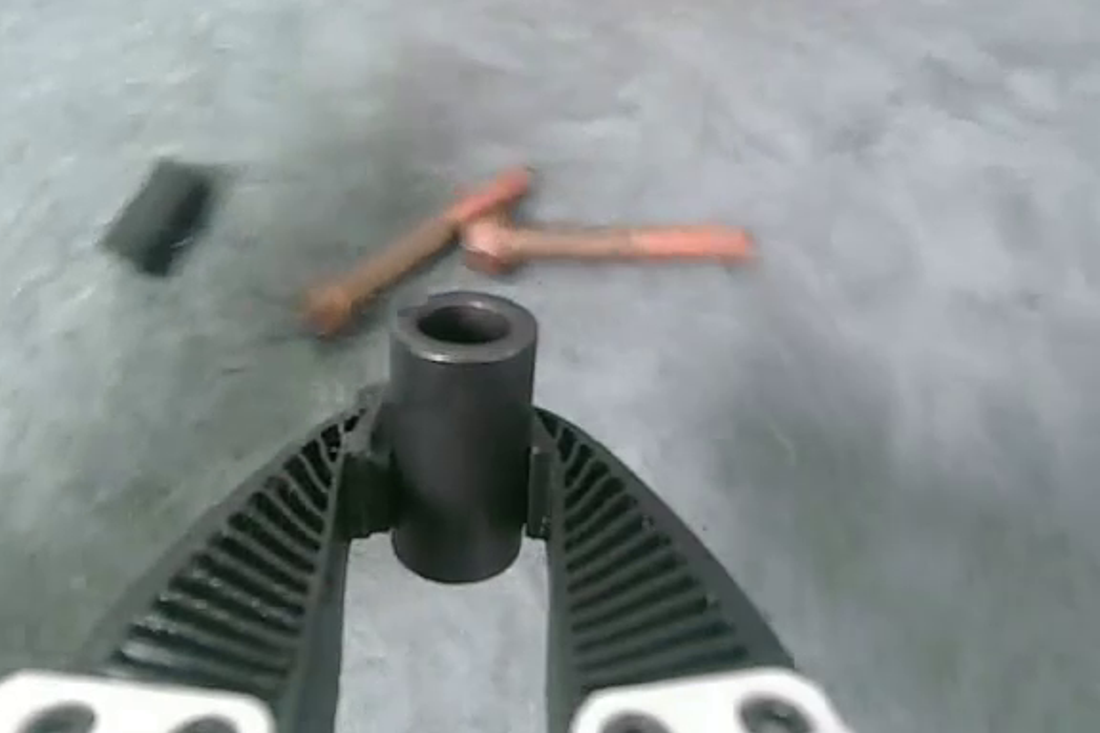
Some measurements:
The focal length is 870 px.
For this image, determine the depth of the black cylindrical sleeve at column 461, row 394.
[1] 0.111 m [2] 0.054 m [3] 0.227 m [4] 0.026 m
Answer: 1
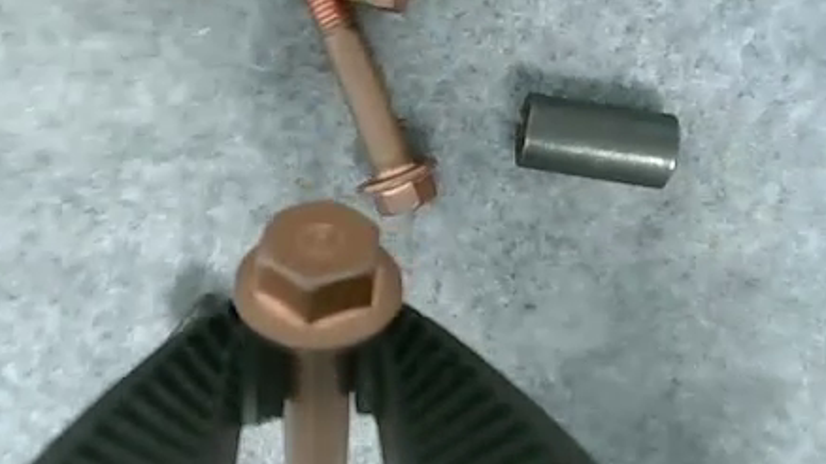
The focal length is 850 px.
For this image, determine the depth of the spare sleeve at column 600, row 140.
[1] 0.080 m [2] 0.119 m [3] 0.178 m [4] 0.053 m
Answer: 3
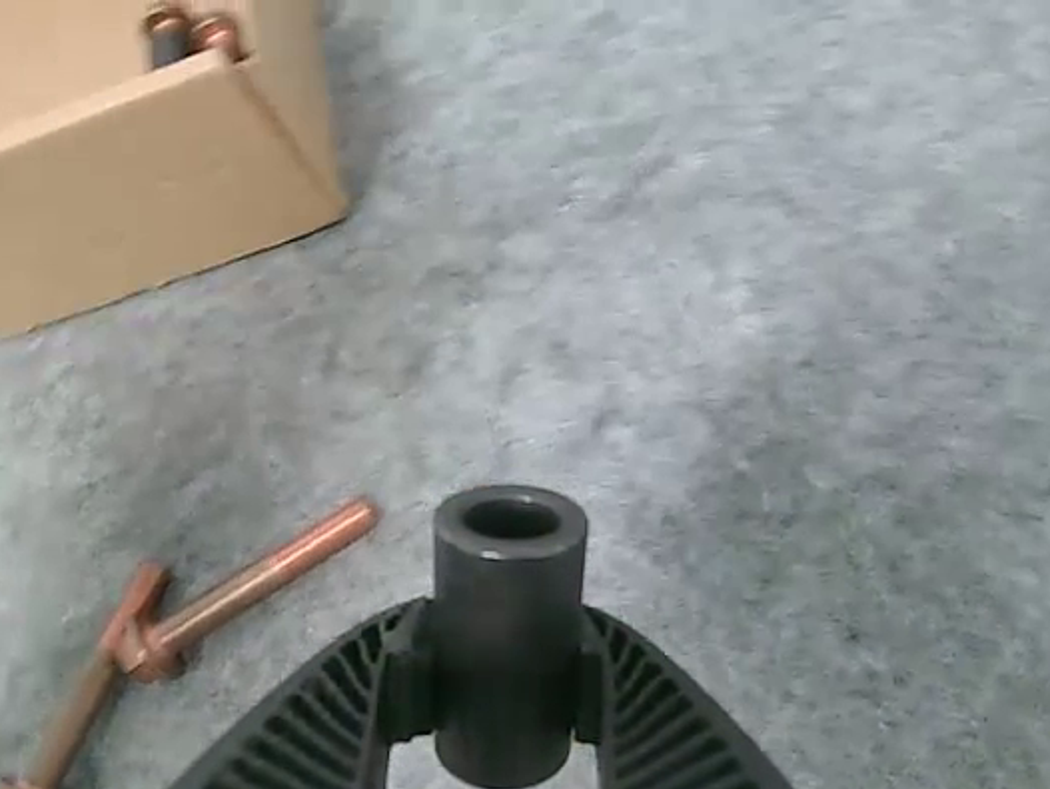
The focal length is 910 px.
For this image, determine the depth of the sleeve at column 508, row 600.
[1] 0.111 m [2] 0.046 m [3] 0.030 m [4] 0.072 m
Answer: 1
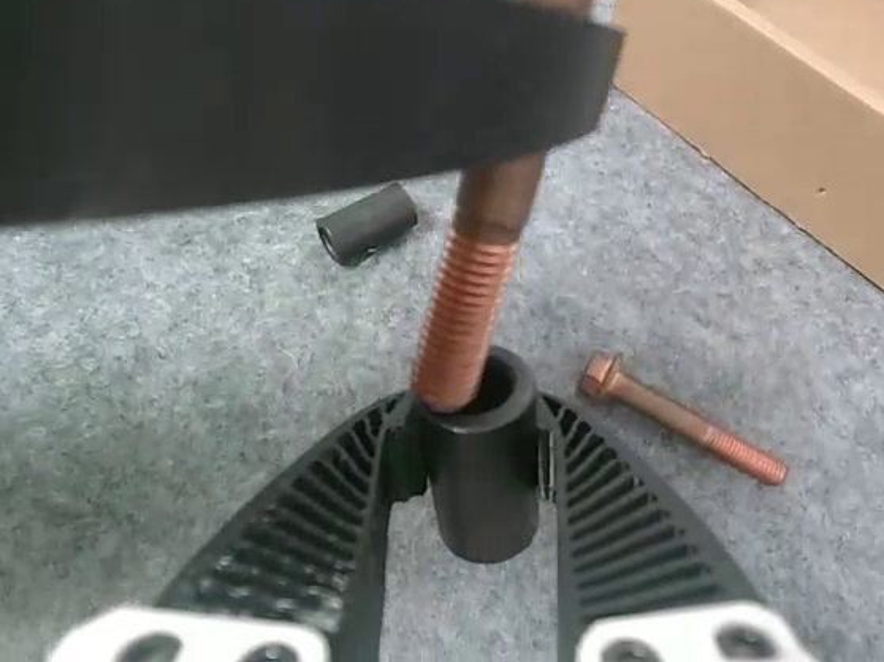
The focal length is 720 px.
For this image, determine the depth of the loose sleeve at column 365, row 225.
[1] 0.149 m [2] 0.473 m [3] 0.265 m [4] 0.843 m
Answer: 3
